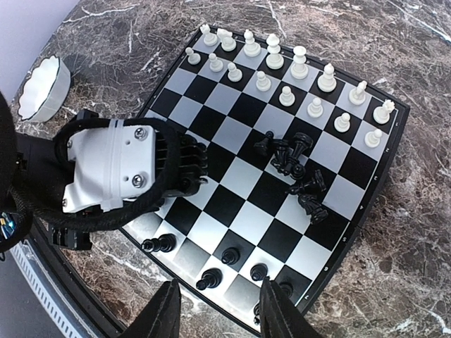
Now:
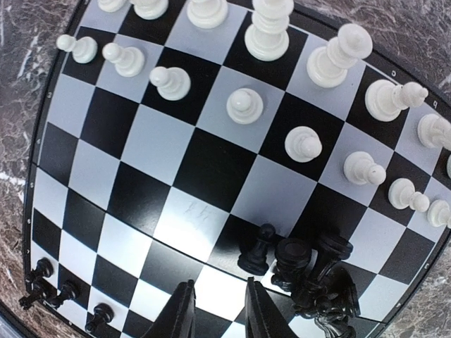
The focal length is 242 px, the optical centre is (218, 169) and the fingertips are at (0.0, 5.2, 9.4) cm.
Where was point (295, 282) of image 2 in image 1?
[284, 159]
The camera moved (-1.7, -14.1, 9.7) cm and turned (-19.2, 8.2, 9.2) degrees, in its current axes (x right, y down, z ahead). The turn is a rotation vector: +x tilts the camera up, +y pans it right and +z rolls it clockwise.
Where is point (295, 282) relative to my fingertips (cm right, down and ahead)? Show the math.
Match in image 1: (284, 159)
Lens distortion: large, but it has little effect on this depth
Corrected for the turn = (284, 159) rotated by (19.2, -8.2, -9.2) degrees = (242, 67)
Shift in y = 67 - 282 = -215 px
Pixels from centre = 67 - 169 = -102 px
Depth = (focal length * move down - pixels from centre * move ahead) / shift = (242 * (-14.1) - (-102) * 9.7) / (-215) = (-3412.2 - (-989.4)) / (-215) = -2422.8 / (-215) = 11.3 cm
Right of the camera: about 4.0 cm
Down from the camera: about 5.9 cm
Offset = (right, down, depth) - fingertips = (4.0, 5.9, 11.3) - (0.0, 5.2, 9.4) = (4.0, 0.7, 1.9) cm
Would closing now pinch that exact spot? maybe
